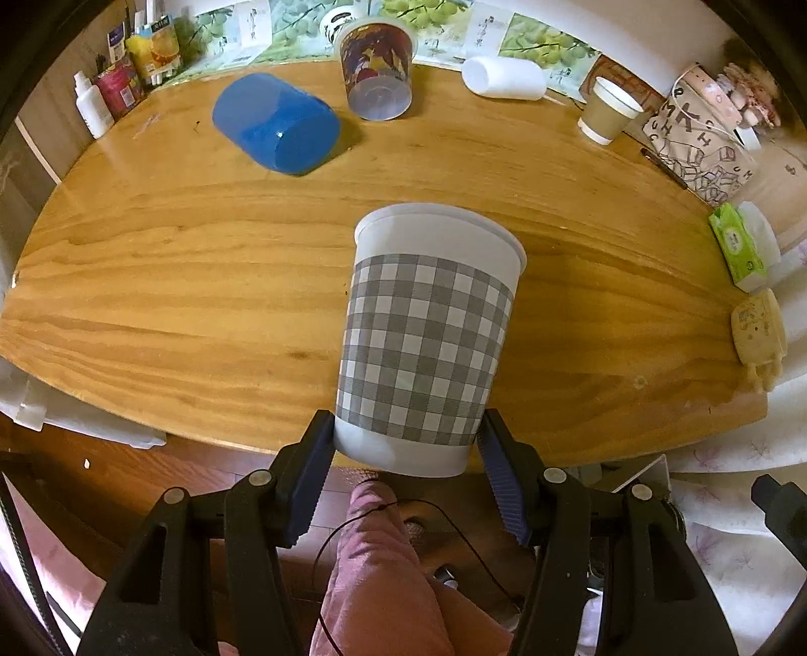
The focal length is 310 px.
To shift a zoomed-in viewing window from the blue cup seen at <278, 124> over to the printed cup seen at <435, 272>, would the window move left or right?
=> Right
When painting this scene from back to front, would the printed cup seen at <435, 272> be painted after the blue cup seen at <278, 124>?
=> Yes
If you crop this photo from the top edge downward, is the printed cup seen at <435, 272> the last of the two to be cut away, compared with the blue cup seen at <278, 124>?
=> Yes
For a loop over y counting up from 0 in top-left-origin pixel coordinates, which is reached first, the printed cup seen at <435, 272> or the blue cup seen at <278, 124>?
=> The blue cup
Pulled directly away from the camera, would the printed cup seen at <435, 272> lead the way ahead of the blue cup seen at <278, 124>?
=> No
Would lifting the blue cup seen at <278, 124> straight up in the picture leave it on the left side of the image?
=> Yes
